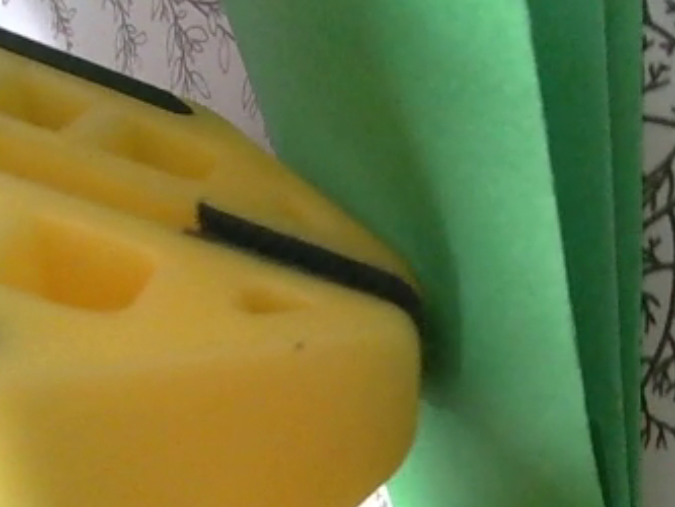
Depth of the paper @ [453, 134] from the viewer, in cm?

6.6 centimeters

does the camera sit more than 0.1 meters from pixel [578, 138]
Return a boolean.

False

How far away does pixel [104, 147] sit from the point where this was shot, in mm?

78 millimeters

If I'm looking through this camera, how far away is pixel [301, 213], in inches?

3.1 inches

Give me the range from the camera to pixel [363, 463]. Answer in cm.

6.7 centimeters

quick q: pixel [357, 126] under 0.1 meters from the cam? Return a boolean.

True

